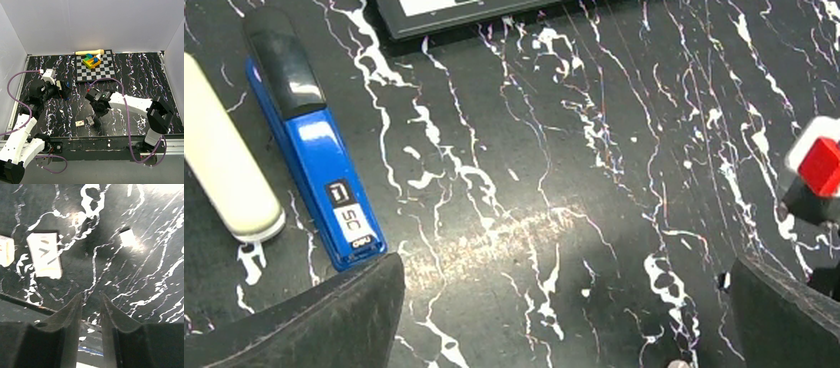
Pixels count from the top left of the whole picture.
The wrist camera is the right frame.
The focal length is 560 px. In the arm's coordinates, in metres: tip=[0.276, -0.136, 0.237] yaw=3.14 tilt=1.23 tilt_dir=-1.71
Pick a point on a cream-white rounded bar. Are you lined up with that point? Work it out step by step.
Cream-white rounded bar: pixel (211, 147)
Going straight down, the gripper lands at: (438, 338)
Gap right in the image ≈ -0.130 m
Gap up in the image ≈ 0.088 m
Image right, in the arm's axes = (cos(yaw), sin(yaw)) = (cos(3.14), sin(3.14)) = (-1.000, 0.002)
Image up, in the arm's axes = (-sin(yaw), cos(yaw)) = (-0.002, -1.000)
Move = gap right × image right + gap up × image up = -0.130 × (-1.000, 0.002) + 0.088 × (-0.002, -1.000) = (0.130, -0.088) m
New position = tip + move = (0.276, -0.136) + (0.130, -0.088) = (0.406, -0.224) m
Distance to move = √(0.130² + (-0.088)²) = 0.157 m
Lined up (within 0.02 m)? 0.157 ≥ 0.02, so no
